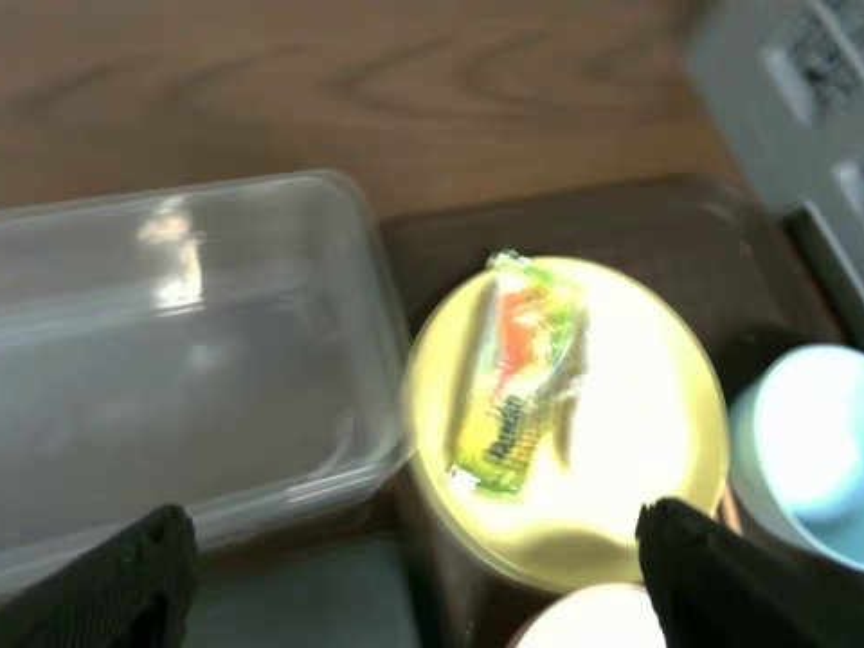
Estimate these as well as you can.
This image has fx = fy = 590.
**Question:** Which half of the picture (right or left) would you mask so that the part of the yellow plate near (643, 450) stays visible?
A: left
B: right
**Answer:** A

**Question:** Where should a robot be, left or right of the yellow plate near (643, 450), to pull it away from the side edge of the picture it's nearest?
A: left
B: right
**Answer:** A

